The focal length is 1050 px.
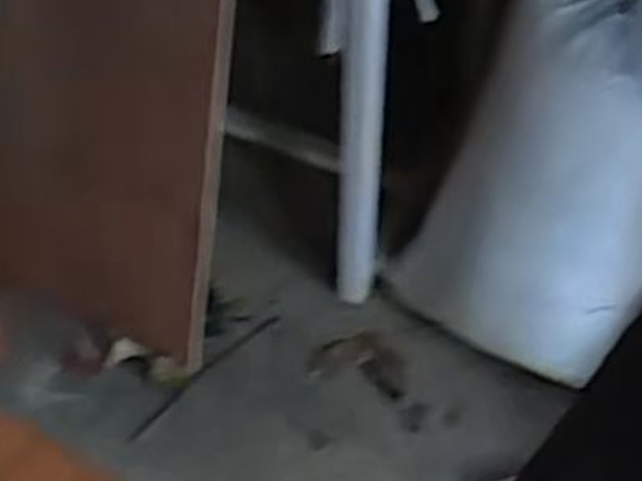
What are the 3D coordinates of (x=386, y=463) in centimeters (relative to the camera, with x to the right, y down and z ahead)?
(10.4, 35.8, 171.3)

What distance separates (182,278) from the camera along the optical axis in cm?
189.3

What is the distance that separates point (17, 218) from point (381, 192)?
61.2cm

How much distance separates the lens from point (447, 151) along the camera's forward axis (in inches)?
71.69

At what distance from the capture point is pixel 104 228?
5.926ft

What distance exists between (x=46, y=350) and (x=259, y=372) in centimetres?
38.8

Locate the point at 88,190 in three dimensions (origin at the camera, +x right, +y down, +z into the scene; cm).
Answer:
(-39.4, -8.4, 177.4)

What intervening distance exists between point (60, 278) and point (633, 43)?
3.346 ft

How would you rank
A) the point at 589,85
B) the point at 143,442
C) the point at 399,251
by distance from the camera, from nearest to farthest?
the point at 589,85
the point at 143,442
the point at 399,251

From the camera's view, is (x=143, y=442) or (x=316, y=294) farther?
(x=316, y=294)

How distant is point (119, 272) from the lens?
6.020 feet

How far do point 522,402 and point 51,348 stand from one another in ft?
2.714

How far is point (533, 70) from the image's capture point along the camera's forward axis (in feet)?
5.093

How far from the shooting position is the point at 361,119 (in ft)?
5.391

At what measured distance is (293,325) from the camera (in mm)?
1882

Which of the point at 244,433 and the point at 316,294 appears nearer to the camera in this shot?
the point at 244,433

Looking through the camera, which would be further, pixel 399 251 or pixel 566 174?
pixel 399 251

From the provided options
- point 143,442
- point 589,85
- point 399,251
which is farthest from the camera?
point 399,251

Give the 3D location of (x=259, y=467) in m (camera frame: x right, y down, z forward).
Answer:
(-0.100, 0.364, 1.711)

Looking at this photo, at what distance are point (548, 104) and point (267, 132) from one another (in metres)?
0.790

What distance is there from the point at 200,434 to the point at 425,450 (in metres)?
0.367

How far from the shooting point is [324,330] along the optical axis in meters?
1.882

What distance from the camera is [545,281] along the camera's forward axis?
170.8cm
